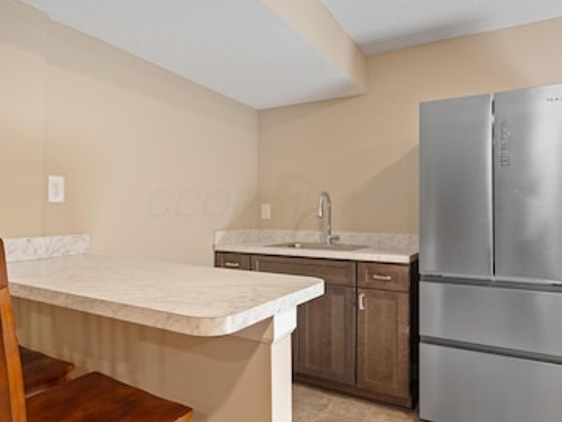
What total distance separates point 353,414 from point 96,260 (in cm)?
169

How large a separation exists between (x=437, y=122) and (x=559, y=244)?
2.69 ft

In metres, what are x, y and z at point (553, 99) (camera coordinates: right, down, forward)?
(1.28, -0.53, 2.09)

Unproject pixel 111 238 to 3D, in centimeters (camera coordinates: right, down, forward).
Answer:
(-94, 15, 225)

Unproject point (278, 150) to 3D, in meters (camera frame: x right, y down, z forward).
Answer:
(-0.04, -0.52, 3.57)

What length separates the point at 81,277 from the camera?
4.46 ft

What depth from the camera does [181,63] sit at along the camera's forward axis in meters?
2.51

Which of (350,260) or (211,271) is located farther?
(350,260)

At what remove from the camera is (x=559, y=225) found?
2086 mm

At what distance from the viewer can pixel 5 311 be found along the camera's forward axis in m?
0.74

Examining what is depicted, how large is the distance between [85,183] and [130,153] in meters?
0.35

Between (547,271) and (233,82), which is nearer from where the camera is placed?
(547,271)

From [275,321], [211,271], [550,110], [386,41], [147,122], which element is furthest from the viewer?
[386,41]

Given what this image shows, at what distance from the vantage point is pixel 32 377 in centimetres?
129

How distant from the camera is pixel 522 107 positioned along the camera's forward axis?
2149mm

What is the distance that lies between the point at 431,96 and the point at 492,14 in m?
0.59

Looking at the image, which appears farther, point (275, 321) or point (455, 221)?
point (455, 221)

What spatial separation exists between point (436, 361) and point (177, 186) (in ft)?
6.05

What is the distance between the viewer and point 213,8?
183 centimetres

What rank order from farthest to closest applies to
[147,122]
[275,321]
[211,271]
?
[147,122] → [211,271] → [275,321]

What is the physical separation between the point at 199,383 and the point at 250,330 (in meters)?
0.29

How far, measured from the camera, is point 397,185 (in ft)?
10.2

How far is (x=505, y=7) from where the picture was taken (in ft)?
8.37
